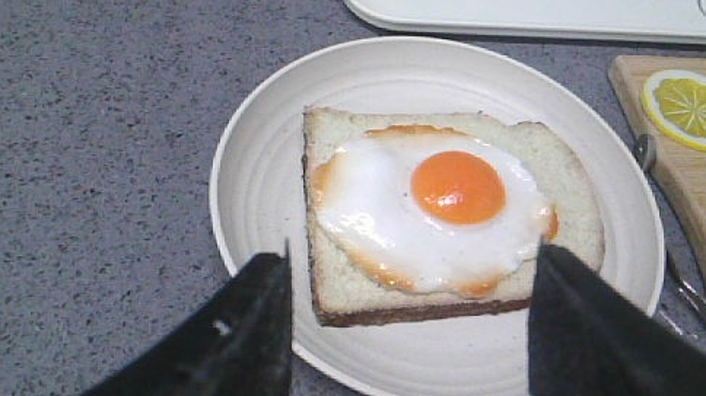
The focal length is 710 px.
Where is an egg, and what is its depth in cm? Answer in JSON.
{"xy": [433, 210], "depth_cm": 30.7}
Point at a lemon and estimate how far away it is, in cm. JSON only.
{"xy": [690, 108], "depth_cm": 39.3}
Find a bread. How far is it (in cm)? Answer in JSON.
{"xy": [350, 297], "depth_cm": 28.3}
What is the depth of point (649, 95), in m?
0.396
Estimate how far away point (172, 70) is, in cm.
37.0
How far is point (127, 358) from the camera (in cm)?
26.9
